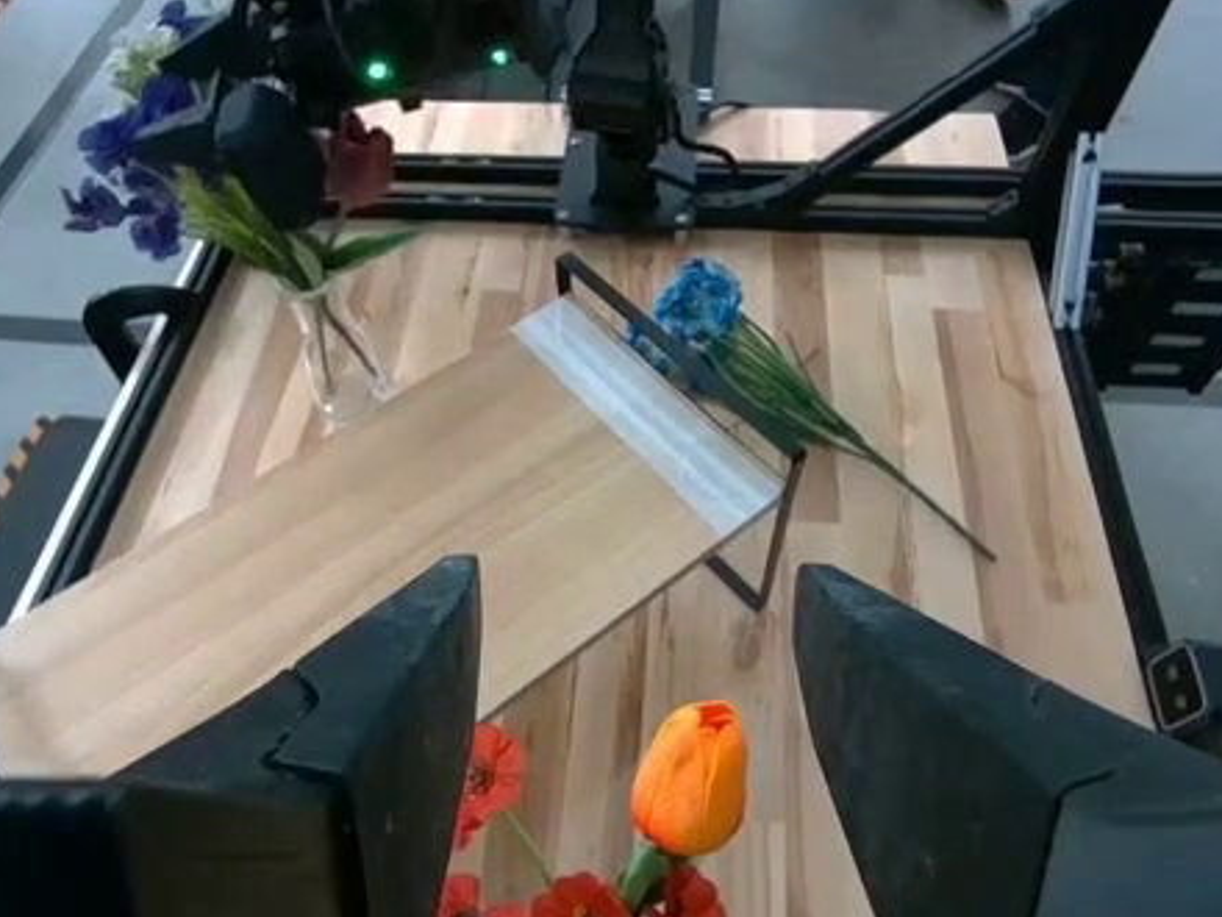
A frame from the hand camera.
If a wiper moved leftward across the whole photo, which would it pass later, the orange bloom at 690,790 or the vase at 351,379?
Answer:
the vase
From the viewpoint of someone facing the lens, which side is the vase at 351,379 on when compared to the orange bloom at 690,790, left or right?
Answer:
right
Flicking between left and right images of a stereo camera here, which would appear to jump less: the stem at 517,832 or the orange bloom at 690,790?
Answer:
the stem
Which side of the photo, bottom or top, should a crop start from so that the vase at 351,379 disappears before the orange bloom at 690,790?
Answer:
top
